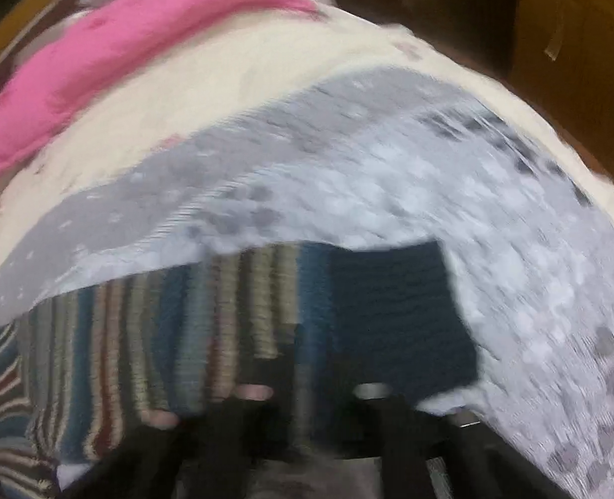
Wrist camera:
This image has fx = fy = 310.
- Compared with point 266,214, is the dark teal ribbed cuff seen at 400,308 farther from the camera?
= no
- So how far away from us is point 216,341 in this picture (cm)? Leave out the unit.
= 17.3
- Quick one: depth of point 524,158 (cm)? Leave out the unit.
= 21.1
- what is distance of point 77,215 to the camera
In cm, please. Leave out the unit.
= 29.9
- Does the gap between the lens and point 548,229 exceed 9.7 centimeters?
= yes
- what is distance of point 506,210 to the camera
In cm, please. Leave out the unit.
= 18.0
